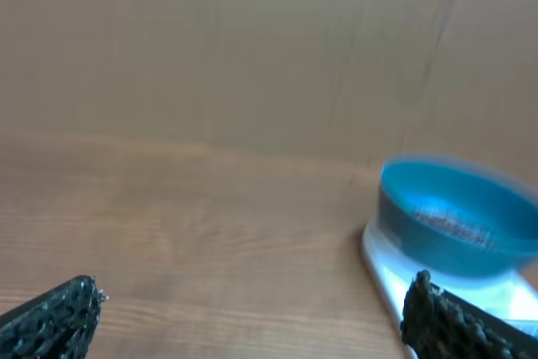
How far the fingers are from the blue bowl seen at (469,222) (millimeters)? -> roughly 392 mm
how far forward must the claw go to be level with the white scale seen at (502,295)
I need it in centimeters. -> roughly 16.8 cm
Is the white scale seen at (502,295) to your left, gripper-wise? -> no
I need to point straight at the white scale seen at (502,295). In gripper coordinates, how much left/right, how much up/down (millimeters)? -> 246 mm right / 173 mm down
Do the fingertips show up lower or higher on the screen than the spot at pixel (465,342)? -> higher
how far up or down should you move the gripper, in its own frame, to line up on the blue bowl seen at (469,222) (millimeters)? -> 145 mm down
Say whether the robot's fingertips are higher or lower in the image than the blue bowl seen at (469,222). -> lower
